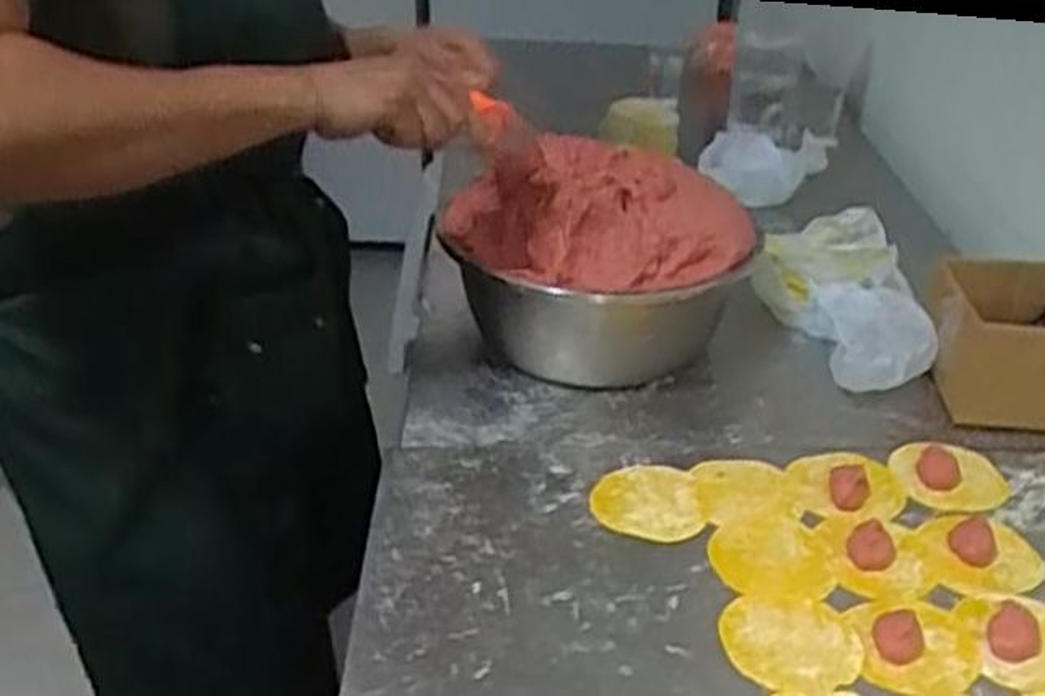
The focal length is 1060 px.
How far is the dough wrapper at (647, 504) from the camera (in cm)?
79.4
